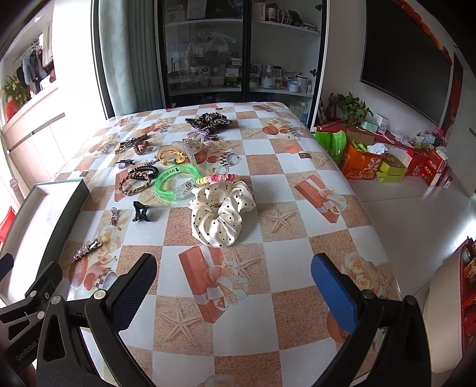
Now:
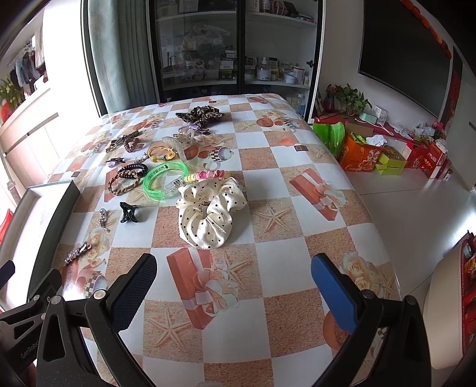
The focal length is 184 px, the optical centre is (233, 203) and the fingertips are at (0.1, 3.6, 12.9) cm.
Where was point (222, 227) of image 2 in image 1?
[232, 227]
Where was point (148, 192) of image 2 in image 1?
[160, 193]
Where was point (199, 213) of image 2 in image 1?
[211, 214]
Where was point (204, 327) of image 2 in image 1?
[215, 320]
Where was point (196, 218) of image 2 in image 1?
[208, 218]
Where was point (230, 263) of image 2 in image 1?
[240, 261]
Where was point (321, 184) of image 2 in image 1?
[324, 189]
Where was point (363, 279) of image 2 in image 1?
[363, 277]
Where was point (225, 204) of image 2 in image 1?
[236, 205]
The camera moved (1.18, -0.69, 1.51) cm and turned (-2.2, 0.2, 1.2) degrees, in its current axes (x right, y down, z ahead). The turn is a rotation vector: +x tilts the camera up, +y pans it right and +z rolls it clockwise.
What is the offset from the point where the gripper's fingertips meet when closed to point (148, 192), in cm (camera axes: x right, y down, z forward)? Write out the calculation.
Match in image 1: (160, 193)
Lens distortion: too large to triangulate
Depth by eye ~ 25.1 cm
Right of the camera ~ -12.5 cm
Down from the camera ~ -1.6 cm
From the fingertips = (right, down, depth) - fingertips = (-12.5, -1.6, 25.1) - (0.1, 3.6, 12.9) = (-12.6, -5.2, 12.2) cm
Between the fingers? no
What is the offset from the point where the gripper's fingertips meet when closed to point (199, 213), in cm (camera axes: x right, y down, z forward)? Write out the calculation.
Match in image 1: (211, 214)
Lens distortion: small
Corrected for the turn = (211, 214) rotated by (2.2, -0.2, -1.2) degrees = (211, 207)
Parallax in x = 211 - 199 = 12 px
Pixels from centre = 211 - 233 = -22 px
Depth = (focal length * move right - pixels from centre * move ahead) / parallax = (184 * 1.18 - (-22) * 1.51) / 12 = (217.12 - (-33.22)) / 12 = 250.34 / 12 = 20.9 cm
Right of the camera = (x - centre x) * depth / focal length = (199 - 233) * 20.9 / 184 = -3.9 cm
Down from the camera = (y - centre y) * depth / focal length = (213 - 203) * 20.9 / 184 = 1.1 cm
From the fingertips = (right, down, depth) - fingertips = (-3.9, 1.1, 20.9) - (0.1, 3.6, 12.9) = (-4.0, -2.5, 8.0) cm
Between the fingers? no
